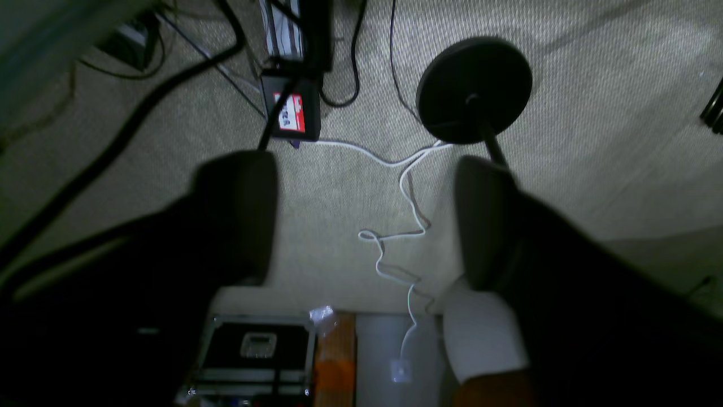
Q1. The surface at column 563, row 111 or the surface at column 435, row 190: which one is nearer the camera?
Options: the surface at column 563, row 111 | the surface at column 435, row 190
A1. the surface at column 563, row 111

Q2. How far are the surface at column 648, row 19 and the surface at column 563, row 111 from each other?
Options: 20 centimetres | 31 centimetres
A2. 20 centimetres

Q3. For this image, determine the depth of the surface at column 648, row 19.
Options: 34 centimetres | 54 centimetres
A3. 54 centimetres

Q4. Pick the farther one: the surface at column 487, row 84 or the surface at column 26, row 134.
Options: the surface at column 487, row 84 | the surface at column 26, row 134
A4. the surface at column 26, row 134

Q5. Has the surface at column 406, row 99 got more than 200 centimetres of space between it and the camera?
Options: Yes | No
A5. No

